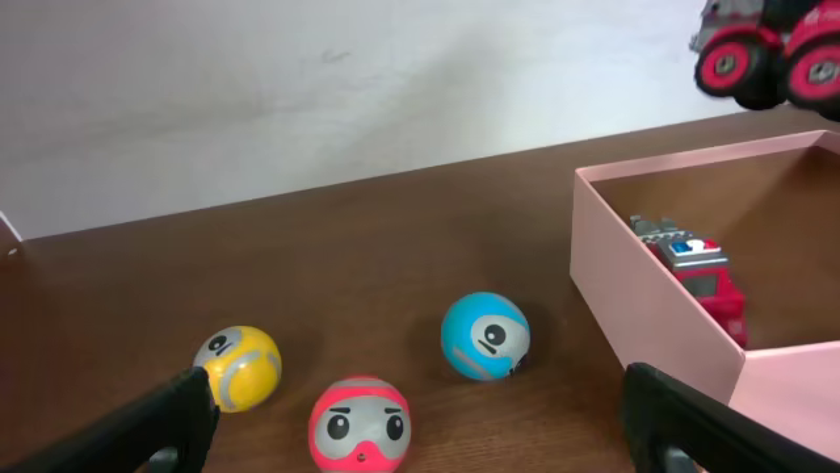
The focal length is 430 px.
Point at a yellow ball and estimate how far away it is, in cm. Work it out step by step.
Position in the image: (238, 355)
Edge pixels: (220, 332), (262, 400)
Size in the image = √((262 - 220)² + (400 - 332)²) = 80 px
Physical size ≈ 5.4 cm
Distance from the camera = focal length · physical size / size in the image = 430 · 5.4 / 80 = 29.0 cm
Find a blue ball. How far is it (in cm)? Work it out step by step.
Position in the image: (486, 333)
Edge pixels: (441, 337), (529, 337)
Size in the image = 529 - 441 = 88 px
Physical size ≈ 5.6 cm
Distance from the camera = focal length · physical size / size in the image = 430 · 5.6 / 88 = 27.4 cm
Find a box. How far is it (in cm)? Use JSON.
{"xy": [744, 192], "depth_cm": 33.3}
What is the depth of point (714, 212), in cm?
34.1
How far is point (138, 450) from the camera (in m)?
0.07
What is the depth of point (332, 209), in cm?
55.2
